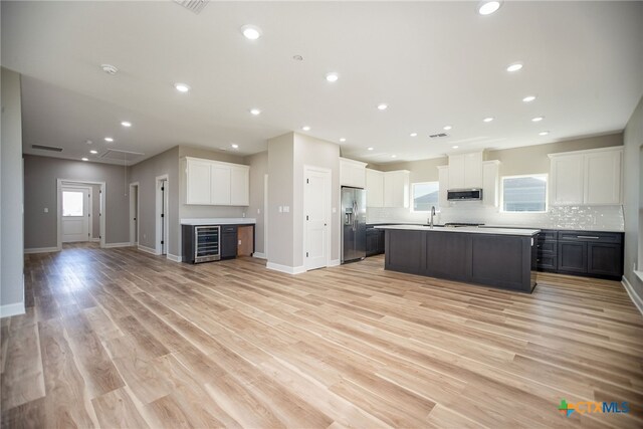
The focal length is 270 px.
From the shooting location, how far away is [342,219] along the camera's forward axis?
6258 mm

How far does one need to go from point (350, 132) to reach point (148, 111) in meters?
3.50

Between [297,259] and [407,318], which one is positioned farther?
[297,259]

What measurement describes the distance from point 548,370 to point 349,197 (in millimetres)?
4764

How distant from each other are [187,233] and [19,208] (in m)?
3.20

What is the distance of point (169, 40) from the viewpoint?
2.47 meters

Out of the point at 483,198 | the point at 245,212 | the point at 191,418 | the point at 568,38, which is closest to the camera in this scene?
the point at 191,418

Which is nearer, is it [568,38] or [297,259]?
[568,38]

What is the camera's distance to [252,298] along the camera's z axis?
372 centimetres

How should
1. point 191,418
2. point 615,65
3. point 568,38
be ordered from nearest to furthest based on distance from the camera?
point 191,418 < point 568,38 < point 615,65

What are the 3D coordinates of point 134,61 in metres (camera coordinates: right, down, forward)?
(-1.99, -1.62, 2.84)

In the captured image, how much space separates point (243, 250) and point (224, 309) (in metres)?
4.21

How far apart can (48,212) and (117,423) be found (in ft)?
30.7

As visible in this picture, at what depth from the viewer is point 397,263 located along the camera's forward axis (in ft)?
17.8

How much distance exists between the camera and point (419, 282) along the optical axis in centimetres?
462

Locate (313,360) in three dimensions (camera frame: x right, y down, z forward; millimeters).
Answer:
(-62, 1199, 2197)

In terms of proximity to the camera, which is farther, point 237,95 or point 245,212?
point 245,212

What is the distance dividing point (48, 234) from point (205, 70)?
850cm

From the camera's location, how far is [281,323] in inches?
115

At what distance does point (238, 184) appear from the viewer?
24.5ft

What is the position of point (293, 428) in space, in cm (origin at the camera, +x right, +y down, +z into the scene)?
(-15, 119, 149)

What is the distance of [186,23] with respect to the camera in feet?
7.34

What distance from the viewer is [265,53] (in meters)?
2.67
